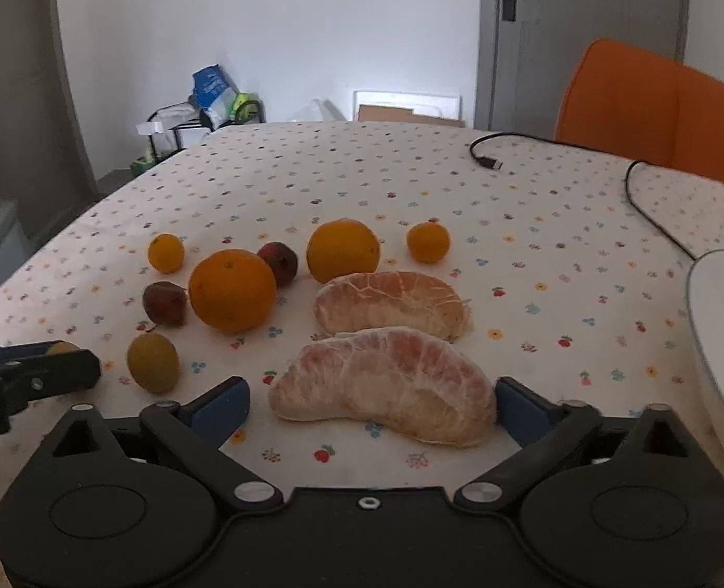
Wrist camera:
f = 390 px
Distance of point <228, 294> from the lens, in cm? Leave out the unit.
17.1
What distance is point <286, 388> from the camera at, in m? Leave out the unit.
0.149
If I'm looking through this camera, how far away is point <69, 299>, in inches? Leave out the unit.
8.5
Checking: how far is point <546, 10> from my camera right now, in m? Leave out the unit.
1.063
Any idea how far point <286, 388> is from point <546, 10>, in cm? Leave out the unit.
162.4
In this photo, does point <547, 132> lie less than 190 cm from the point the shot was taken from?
Yes
